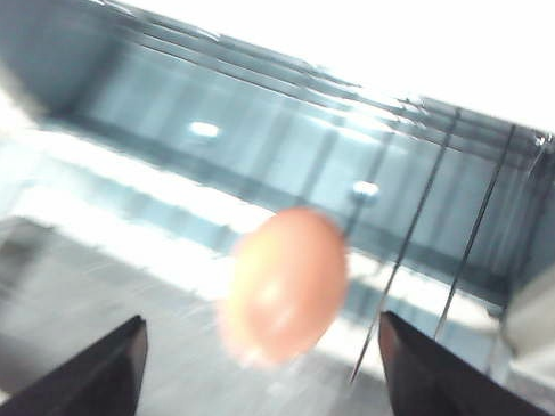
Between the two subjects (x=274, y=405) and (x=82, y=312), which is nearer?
(x=274, y=405)

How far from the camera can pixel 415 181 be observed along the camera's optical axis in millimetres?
283

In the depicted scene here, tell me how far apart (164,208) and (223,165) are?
4.2 centimetres

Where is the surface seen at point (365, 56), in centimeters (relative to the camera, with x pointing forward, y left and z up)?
(9.3, -1.6, 2.7)

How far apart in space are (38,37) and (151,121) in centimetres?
7.6

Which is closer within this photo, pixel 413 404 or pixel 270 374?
pixel 413 404

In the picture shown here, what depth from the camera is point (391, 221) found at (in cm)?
27.6

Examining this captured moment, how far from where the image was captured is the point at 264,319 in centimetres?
19.8

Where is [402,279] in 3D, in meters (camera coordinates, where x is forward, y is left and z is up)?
(0.243, -0.059, -0.034)

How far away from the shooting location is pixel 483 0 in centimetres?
8.8

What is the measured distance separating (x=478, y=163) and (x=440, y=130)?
27 mm

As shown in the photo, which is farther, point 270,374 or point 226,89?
point 226,89

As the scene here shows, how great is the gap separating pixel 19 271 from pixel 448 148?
0.850 feet

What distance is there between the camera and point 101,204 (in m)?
0.317

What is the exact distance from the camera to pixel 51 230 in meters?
0.314

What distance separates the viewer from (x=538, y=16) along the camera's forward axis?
8.6cm

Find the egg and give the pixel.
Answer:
[284,285]

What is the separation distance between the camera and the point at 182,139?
0.307 meters
